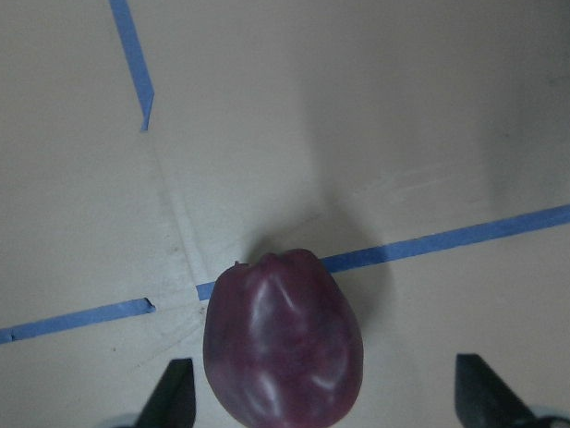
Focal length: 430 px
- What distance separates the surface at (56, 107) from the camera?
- Around 24.7 cm.
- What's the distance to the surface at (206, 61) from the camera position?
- Around 23.1 cm.
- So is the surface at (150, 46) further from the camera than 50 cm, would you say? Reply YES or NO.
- NO.
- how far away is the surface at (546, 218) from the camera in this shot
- Around 22.5 cm.
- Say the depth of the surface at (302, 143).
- Around 23.3 cm.
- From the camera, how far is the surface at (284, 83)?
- Around 22.8 cm.
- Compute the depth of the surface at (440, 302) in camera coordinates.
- Around 24.1 cm.
